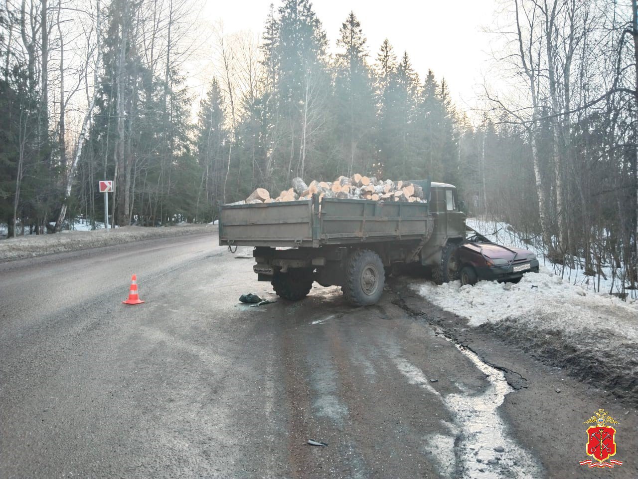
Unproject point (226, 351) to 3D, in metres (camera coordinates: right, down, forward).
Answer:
(-1.13, 1.36, 5.21)

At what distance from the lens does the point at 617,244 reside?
910 centimetres

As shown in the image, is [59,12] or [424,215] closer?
[424,215]

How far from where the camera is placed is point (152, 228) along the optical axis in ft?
83.5

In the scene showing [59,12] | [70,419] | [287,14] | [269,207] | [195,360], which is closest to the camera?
[70,419]

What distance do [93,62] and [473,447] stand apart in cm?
2608

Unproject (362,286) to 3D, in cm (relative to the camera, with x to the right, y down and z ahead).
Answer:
(76, 84, 760)

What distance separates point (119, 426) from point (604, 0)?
33.2 ft

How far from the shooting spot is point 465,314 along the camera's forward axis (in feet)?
23.2

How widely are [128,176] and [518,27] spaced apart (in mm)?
20666

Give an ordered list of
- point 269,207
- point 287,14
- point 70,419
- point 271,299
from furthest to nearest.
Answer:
point 287,14 > point 271,299 > point 269,207 > point 70,419

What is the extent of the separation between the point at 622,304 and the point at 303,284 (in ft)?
17.8

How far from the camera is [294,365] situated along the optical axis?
471cm

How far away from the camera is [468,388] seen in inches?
163

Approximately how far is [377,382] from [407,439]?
111 centimetres

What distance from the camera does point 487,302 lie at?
7.54 metres

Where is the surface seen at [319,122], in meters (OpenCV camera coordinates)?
(0.02, -9.63, 35.31)

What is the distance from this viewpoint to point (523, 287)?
8.28 metres

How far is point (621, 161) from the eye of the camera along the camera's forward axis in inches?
324

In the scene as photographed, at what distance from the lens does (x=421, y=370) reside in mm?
4613

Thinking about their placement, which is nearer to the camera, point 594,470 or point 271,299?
point 594,470

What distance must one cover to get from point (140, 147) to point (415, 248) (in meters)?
24.8

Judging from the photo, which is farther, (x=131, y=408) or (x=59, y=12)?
(x=59, y=12)
